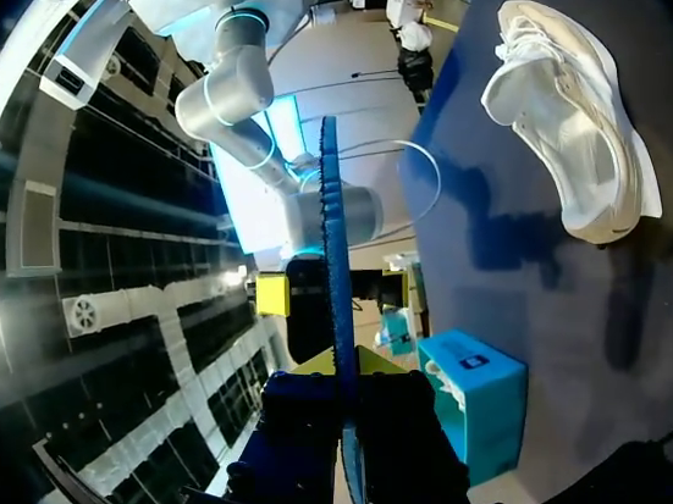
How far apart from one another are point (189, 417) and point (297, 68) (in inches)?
213.08

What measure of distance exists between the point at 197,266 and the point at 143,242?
1349 millimetres

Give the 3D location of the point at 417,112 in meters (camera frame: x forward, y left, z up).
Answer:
(2.089, -0.743, 1.309)

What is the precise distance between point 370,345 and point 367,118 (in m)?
2.226

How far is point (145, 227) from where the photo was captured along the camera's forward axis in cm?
349.5

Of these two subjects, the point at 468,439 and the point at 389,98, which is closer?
the point at 468,439

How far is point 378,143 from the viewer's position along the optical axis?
214.9cm

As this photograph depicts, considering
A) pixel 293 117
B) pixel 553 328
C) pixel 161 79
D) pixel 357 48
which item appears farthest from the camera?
pixel 161 79

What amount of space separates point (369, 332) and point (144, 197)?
13.733 ft

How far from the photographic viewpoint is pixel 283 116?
150.3 centimetres

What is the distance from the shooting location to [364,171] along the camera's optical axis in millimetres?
2193

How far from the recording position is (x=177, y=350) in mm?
3671

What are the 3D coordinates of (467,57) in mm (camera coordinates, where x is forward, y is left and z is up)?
(333, -238, 363)

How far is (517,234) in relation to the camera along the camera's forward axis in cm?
36.1

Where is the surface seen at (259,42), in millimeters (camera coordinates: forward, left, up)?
(384, 167, 430)

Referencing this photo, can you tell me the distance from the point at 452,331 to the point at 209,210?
18.260 feet

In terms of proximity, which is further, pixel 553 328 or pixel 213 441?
pixel 213 441

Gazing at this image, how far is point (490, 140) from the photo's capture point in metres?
0.370

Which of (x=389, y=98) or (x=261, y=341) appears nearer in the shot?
(x=389, y=98)

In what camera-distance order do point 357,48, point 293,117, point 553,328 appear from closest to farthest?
point 553,328 < point 293,117 < point 357,48

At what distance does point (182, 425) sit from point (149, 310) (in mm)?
2075

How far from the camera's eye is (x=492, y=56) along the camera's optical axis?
0.266 m

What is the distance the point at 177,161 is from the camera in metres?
4.291
